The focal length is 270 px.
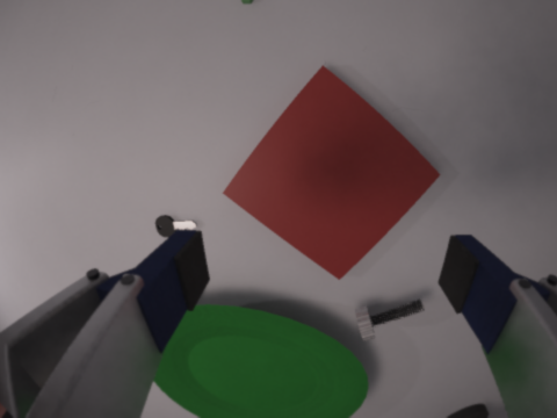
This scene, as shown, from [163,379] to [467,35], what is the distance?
0.450 m

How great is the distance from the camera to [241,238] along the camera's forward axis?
0.202 metres

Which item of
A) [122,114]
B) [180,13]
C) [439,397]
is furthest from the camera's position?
[439,397]

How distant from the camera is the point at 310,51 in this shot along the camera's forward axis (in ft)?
0.502

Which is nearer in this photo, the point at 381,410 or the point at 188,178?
the point at 188,178

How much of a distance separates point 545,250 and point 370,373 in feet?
0.746

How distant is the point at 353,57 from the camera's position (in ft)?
0.494

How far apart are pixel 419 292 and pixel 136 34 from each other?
1.027 ft

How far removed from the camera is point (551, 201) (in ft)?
0.509

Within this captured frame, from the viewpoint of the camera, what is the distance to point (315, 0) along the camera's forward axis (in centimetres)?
14.0

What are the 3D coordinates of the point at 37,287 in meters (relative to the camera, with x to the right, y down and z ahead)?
(-0.364, 0.114, 0.279)

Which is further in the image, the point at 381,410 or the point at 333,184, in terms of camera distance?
the point at 381,410

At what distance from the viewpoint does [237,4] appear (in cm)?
14.6

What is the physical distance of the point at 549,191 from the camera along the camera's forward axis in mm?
153

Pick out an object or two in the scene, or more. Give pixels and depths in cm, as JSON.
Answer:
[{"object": "bolt", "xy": [395, 314], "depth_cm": 19.0}, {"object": "plate", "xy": [258, 367], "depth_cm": 24.7}, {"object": "tile", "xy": [331, 175], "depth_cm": 17.2}, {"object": "key", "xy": [172, 225], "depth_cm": 20.3}]

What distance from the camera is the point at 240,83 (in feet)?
0.542

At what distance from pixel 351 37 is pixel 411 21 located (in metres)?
0.046

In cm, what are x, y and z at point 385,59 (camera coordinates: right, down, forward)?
(6.8, -9.8, 14.8)
